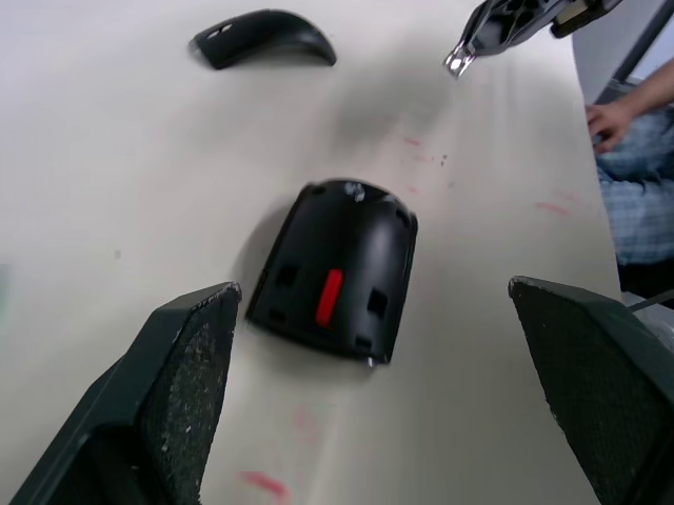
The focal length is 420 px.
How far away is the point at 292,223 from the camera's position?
0.185 meters

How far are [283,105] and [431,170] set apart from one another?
0.116m

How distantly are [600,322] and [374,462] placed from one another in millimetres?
98

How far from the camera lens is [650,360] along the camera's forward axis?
6.1 centimetres

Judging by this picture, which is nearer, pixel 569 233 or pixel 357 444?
pixel 357 444

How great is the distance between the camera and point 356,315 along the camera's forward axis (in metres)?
0.153

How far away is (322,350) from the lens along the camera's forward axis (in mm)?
166

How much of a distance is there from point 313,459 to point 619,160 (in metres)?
0.967

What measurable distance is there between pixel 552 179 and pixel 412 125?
0.345 ft

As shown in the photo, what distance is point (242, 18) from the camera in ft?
1.012

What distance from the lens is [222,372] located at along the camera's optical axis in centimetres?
8.7

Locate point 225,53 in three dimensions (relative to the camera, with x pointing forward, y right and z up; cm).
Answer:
(29.8, -8.4, 14.4)

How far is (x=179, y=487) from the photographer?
0.064m

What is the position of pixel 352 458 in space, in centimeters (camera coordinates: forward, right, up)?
(13.9, 0.4, -7.1)

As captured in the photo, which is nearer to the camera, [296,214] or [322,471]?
[322,471]

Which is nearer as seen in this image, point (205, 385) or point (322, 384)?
point (205, 385)

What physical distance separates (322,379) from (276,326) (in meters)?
0.028

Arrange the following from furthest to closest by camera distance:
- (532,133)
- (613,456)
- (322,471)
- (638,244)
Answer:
(638,244) → (532,133) → (322,471) → (613,456)

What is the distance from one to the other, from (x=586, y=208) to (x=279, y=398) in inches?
9.20

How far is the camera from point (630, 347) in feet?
0.208

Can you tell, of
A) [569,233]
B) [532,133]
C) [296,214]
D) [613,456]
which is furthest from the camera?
[532,133]

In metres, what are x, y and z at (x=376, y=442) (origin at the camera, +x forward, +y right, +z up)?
(0.144, 0.013, -0.068)

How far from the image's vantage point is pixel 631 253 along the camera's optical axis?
795mm
